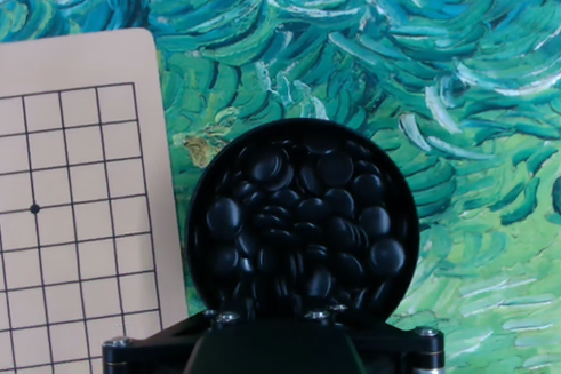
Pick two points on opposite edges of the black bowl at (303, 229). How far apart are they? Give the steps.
True size ≈ 11.7 cm
Edges: (189, 213), (417, 222)
Size in pixels = √((417 - 189)² + (222 - 213)²) = 228 px
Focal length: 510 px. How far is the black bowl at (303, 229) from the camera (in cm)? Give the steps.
Depth = focal length × true size / size in pixels = 510 × 11.7 / 228 = 26.2 cm
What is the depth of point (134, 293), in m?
0.321
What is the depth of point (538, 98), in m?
0.334
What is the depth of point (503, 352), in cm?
32.7
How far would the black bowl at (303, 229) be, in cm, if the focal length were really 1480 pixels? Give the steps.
Depth = focal length × true size / size in pixels = 1480 × 11.7 / 228 = 75.9 cm
